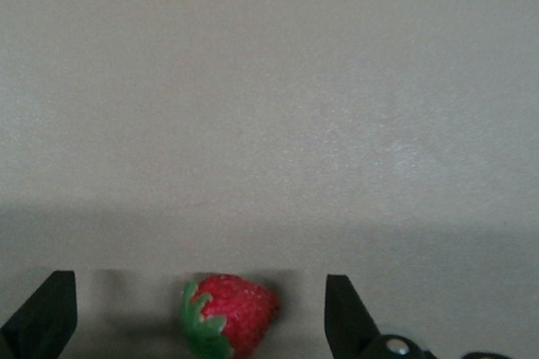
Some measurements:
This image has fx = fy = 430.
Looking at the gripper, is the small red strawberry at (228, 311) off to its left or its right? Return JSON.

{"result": "right"}

